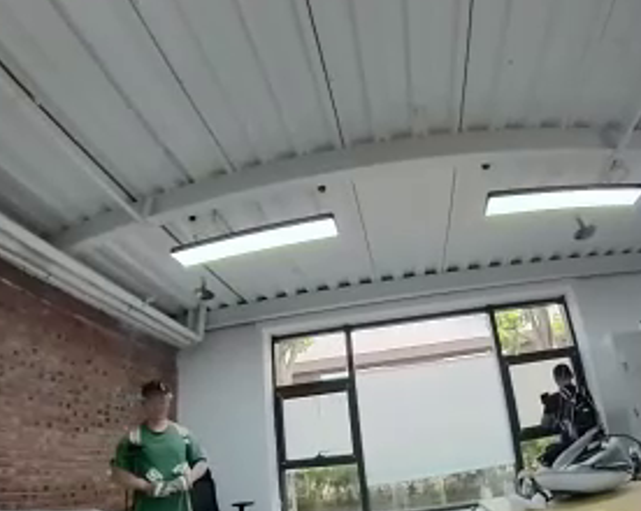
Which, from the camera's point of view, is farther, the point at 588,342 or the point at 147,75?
the point at 588,342

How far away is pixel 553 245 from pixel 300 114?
9.032ft

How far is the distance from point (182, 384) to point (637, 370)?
479.7 centimetres

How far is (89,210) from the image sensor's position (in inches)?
100.16

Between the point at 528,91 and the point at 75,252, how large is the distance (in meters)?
3.38

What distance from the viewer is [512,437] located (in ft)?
9.34

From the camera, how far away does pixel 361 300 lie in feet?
12.07

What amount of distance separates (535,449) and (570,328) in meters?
1.44

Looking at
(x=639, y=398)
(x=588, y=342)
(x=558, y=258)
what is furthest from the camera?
(x=558, y=258)

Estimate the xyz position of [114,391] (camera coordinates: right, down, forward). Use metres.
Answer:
(-1.979, 1.147, 2.989)

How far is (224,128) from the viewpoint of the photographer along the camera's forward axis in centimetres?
209.7

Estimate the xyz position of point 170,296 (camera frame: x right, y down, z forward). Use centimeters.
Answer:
(-160.1, 37.5, 372.3)

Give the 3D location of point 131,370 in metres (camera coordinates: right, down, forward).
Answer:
(-1.940, 1.043, 3.289)

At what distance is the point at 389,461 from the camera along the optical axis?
308.9 cm

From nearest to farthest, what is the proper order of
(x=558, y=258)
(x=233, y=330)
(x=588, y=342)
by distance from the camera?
(x=588, y=342) → (x=558, y=258) → (x=233, y=330)

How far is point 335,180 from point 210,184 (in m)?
0.82

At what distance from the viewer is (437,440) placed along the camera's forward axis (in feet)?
10.08

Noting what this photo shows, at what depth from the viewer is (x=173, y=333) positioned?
3.61m

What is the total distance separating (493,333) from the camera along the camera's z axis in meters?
3.48

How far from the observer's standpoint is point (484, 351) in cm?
341.9

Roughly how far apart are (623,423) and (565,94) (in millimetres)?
2760

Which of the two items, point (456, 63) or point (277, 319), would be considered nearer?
point (456, 63)
